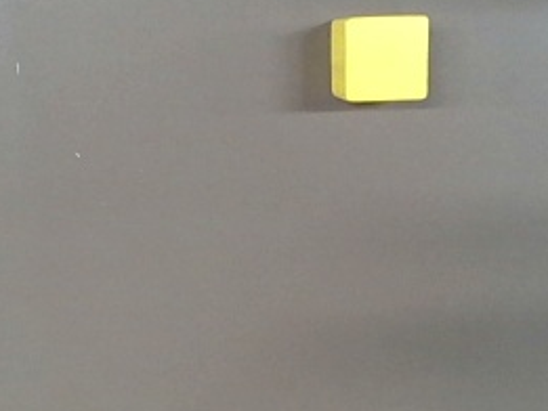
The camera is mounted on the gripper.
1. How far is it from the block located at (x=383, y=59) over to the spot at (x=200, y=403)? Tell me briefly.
Straight line: 27.1 centimetres.
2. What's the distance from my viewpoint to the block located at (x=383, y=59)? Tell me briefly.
Around 49.0 centimetres.
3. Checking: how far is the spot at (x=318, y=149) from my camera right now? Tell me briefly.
It's about 55.0 centimetres away.
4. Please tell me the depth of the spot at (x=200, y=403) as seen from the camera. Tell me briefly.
The depth is 57.8 centimetres.
